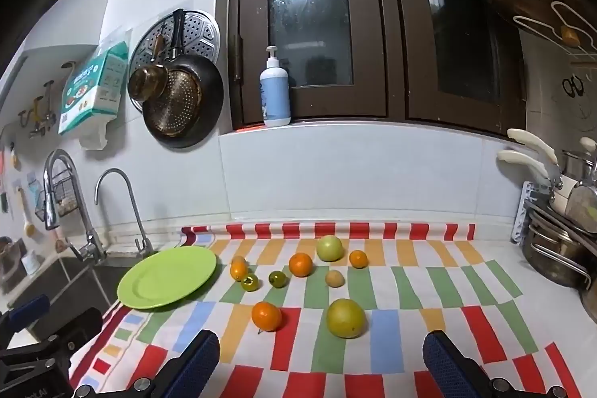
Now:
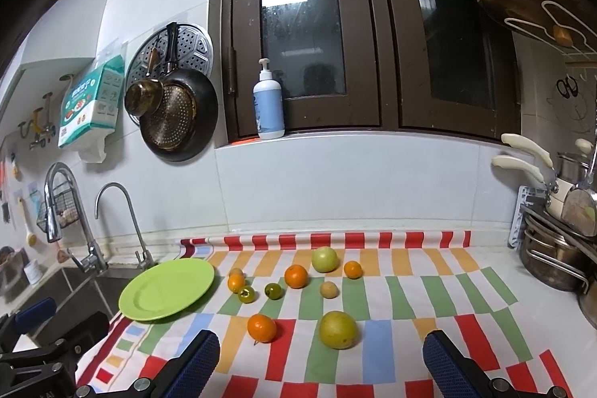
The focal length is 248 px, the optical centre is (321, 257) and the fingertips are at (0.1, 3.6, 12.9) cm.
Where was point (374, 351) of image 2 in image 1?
[381, 341]
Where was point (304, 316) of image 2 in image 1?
[310, 305]
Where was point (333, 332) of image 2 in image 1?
[341, 320]
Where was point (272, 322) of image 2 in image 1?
[277, 310]
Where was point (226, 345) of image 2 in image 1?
[228, 335]
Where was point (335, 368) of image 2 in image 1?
[343, 357]
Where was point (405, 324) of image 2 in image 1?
[412, 313]
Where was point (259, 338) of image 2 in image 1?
[264, 327]
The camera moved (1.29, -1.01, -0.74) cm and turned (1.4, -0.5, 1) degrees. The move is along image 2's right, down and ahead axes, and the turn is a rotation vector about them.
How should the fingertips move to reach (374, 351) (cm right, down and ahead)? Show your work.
In image 1: (381, 341)
Lens distortion: too large to triangulate
Depth ≈ 29.7 cm
Right of the camera ≈ 6.7 cm
Down from the camera ≈ 12.1 cm
From the fingertips = (right, down, depth) - fingertips = (6.7, 12.1, 29.7) - (0.1, 3.6, 12.9) = (6.6, 8.5, 16.8) cm
Between the fingers? no
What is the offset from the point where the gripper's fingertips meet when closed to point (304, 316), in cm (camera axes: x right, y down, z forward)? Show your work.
In image 1: (310, 305)
Lens distortion: small
With the camera's turn undone = (310, 305) rotated by (-1.4, 0.5, -1) degrees = (313, 311)
Shift in x = 313 - 304 = 9 px, too small to triangulate
Depth ≈ 36.4 cm
Right of the camera ≈ -2.5 cm
Down from the camera ≈ 8.9 cm
From the fingertips = (right, down, depth) - fingertips = (-2.5, 8.9, 36.4) - (0.1, 3.6, 12.9) = (-2.6, 5.3, 23.5) cm
Between the fingers? no
